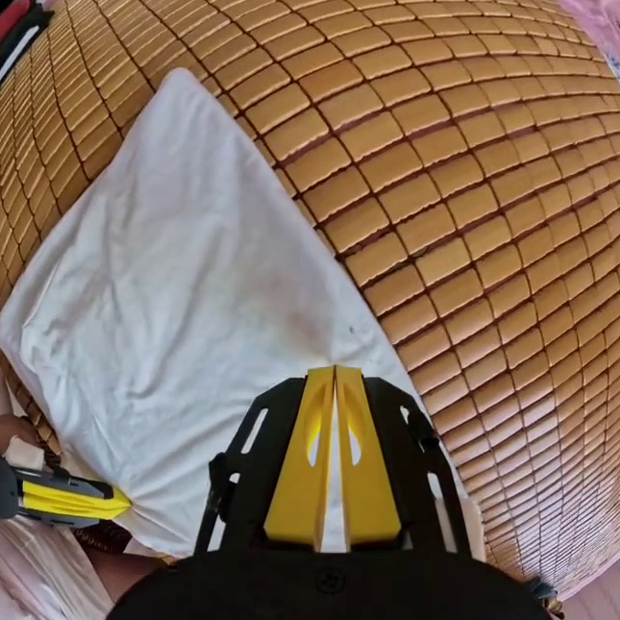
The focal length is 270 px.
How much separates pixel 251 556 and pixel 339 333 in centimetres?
14.6

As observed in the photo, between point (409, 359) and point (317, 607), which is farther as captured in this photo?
point (409, 359)

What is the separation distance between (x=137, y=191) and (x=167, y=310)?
0.269 feet

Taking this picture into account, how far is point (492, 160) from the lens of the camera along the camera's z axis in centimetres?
14.5

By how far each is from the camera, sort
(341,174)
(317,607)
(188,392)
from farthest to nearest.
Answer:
(188,392)
(341,174)
(317,607)

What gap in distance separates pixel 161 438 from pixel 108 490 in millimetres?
119

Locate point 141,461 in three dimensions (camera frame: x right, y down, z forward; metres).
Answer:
(-0.171, 0.138, 0.207)

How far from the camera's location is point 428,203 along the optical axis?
0.158 m

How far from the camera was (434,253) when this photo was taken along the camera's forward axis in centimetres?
16.3

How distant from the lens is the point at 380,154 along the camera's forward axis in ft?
0.507

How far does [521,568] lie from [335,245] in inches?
20.94

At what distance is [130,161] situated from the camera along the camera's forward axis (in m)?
0.139

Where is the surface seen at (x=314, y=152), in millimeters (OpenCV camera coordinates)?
(1, -99, 157)

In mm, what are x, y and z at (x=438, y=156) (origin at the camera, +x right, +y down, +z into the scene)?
(79, -104, 151)

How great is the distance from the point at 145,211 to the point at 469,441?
0.292m

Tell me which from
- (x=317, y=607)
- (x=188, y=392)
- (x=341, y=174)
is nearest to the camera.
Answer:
(x=317, y=607)

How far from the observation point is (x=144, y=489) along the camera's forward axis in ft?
0.700

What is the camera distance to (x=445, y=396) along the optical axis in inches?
6.90

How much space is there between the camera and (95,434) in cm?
20.5

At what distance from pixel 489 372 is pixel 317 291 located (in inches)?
5.54

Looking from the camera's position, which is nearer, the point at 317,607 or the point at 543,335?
the point at 317,607

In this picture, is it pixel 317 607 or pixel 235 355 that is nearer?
pixel 317 607

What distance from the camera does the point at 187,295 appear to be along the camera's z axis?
0.175 metres
